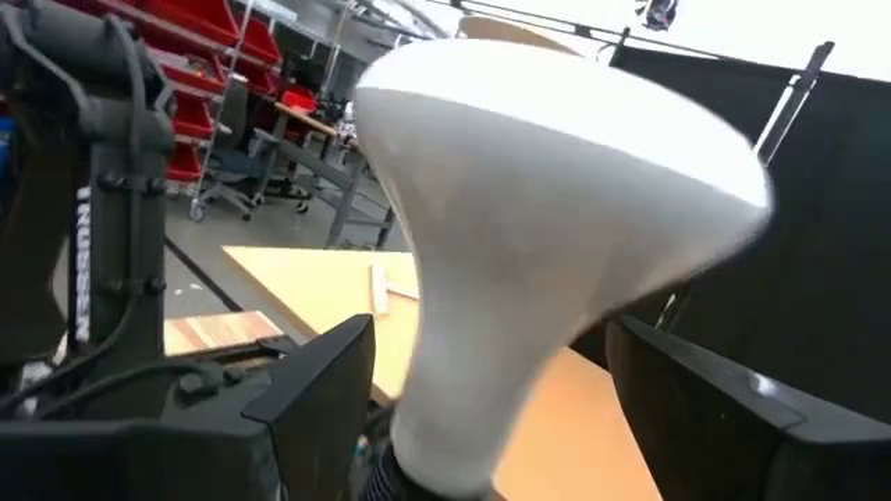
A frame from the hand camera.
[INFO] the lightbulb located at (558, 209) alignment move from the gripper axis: Right: 0.008 m and up: 0.037 m.
